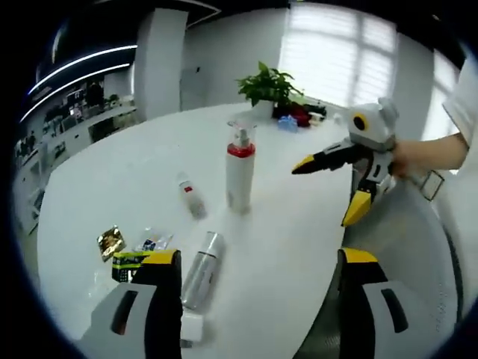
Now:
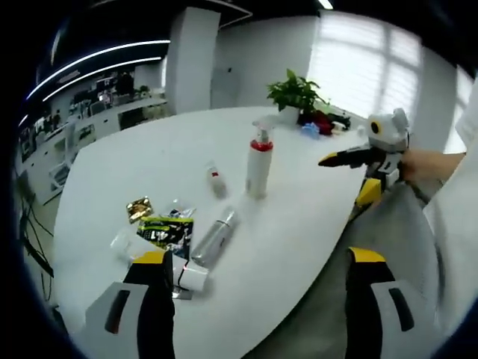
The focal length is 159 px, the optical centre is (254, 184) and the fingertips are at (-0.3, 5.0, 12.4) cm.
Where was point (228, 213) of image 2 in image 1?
[211, 240]
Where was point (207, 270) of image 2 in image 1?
[201, 314]
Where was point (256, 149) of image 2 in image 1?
[235, 155]
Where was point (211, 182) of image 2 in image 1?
[186, 199]
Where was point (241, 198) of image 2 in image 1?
[223, 215]
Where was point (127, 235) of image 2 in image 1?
[102, 278]
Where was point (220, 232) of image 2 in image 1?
[204, 266]
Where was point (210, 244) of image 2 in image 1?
[195, 283]
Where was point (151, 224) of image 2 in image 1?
[126, 261]
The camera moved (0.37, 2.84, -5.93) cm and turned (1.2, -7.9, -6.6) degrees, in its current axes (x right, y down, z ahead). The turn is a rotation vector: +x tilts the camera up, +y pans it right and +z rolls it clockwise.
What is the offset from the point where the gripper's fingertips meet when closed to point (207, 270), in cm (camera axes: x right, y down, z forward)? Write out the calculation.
Same point in image 1: (201, 314)
Lens distortion: too large to triangulate
Estimated depth ≈ 19.3 cm
Right of the camera ≈ -6.7 cm
Down from the camera ≈ 12.1 cm
Offset = (right, down, depth) - fingertips = (-6.7, 12.1, 19.3) - (-0.3, 5.0, 12.4) = (-6.4, 7.1, 6.9) cm
Between the fingers? no
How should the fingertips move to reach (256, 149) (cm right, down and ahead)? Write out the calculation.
Same point in image 1: (235, 155)
Lens distortion: small
Without the rotation = (235, 155) rotated by (-1.2, 7.9, 6.6) degrees = (260, 158)
Shift in y = 158 - 149 = 9 px, too small to triangulate
Estimated depth ≈ 29.8 cm
Right of the camera = (x - centre x) × depth / focal length = (256 - 254) × 29.8 / 159 = 0.4 cm
Down from the camera = (y - centre y) × depth / focal length = (149 - 184) × 29.8 / 159 = -6.6 cm
Offset = (right, down, depth) - fingertips = (0.4, -6.6, 29.8) - (-0.3, 5.0, 12.4) = (0.7, -11.6, 17.4) cm
Between the fingers? no
